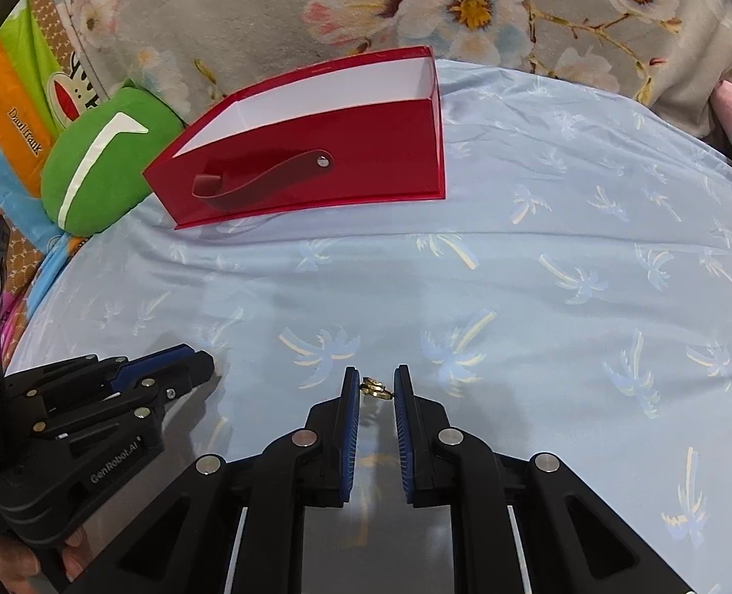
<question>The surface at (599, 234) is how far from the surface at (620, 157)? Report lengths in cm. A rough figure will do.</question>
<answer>approximately 19 cm</answer>
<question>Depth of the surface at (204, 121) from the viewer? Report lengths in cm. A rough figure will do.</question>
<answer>approximately 37 cm</answer>
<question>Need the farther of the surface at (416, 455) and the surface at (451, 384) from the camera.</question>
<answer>the surface at (451, 384)</answer>
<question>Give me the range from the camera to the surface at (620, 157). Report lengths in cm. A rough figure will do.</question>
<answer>approximately 26 cm</answer>
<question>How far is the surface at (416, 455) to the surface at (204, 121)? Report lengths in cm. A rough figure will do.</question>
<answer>approximately 49 cm</answer>
